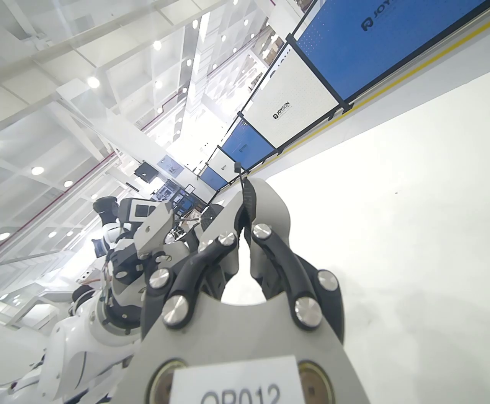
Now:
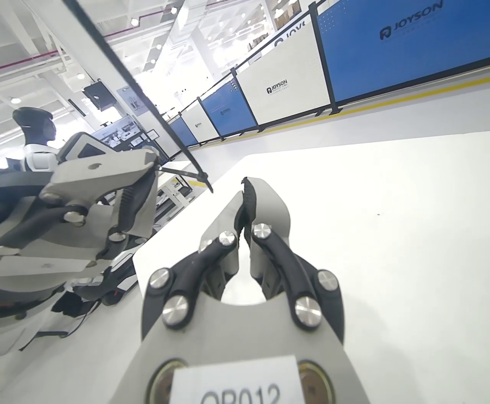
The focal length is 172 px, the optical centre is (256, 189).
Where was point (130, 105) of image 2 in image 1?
[168, 171]
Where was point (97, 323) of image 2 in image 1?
hidden
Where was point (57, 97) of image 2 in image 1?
[119, 184]
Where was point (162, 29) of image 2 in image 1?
[179, 106]
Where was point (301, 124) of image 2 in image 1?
[316, 134]
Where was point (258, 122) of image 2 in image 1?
[275, 146]
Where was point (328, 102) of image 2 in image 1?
[336, 104]
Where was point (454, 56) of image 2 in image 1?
[452, 10]
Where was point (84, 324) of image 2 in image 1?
hidden
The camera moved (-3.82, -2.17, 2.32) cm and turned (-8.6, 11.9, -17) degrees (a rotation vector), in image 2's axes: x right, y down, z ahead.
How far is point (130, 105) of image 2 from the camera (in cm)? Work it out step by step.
Same point in image 1: (168, 171)
Lens distortion: small
Without the rotation = (168, 171) rotated by (8.6, -11.9, 17) degrees = (128, 104)
Disparity in x = 128 − 130 = -2 px, too small to triangulate
Depth ≈ 344.1 cm
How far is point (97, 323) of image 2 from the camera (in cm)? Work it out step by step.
Same point in image 1: hidden, so can't triangulate
Depth ≈ 140.2 cm
